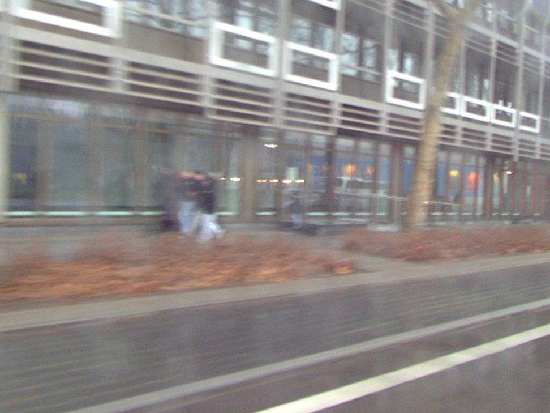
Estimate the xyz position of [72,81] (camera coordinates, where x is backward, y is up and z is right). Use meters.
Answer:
(-12.46, 2.67, -4.49)

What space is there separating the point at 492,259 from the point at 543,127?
18.1 m

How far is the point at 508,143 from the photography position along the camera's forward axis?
2571 centimetres

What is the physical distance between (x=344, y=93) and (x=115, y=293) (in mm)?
12764

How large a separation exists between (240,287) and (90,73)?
277 inches

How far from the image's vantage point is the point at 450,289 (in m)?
9.28

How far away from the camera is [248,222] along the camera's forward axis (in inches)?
680

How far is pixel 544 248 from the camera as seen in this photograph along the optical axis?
607 inches

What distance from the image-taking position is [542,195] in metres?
32.8

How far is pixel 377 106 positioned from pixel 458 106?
517 centimetres

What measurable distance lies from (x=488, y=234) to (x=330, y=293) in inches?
316

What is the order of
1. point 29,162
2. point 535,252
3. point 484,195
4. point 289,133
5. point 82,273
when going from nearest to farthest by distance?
point 82,273, point 535,252, point 289,133, point 29,162, point 484,195

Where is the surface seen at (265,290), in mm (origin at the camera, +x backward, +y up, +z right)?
(-8104, -1165, -147)

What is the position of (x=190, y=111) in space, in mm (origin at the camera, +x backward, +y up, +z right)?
(-15844, 2581, -2378)

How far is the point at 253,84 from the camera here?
1701cm

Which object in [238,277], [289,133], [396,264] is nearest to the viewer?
[238,277]

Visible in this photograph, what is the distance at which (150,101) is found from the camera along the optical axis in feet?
48.6

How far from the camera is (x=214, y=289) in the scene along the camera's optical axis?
7.84 m

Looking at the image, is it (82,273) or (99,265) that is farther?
(99,265)

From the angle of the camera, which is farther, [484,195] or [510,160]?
[510,160]

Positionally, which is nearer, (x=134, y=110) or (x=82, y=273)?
(x=82, y=273)

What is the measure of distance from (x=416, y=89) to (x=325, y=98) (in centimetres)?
576

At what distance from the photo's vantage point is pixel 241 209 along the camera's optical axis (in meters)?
17.2
